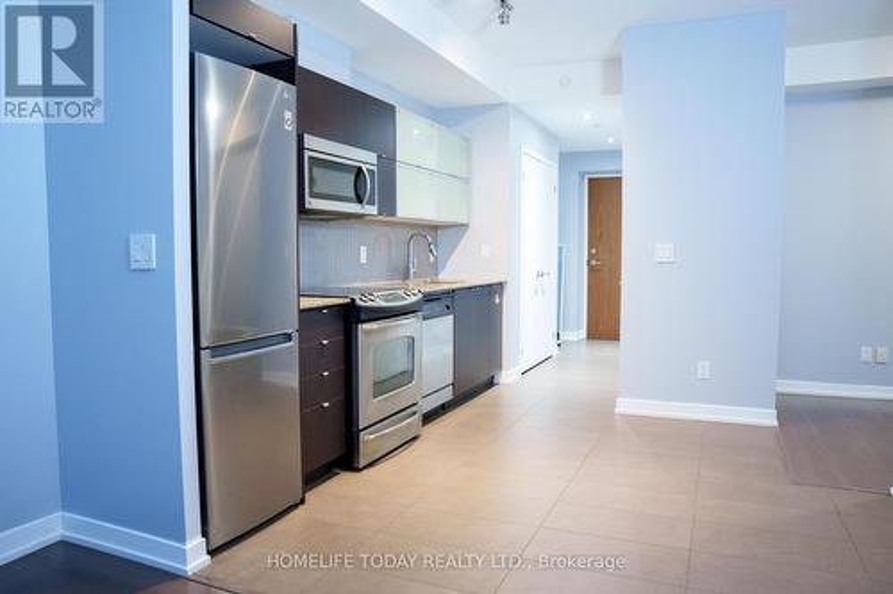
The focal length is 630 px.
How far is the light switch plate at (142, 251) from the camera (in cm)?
222.7
